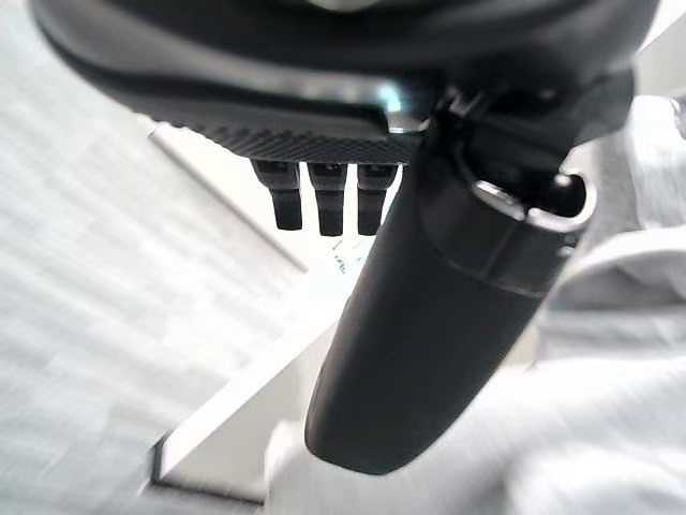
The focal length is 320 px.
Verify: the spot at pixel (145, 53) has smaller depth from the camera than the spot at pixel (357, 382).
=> yes
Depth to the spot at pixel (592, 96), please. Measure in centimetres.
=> 4.6 cm
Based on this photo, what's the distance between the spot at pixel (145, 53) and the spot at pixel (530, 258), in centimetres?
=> 6.4 cm
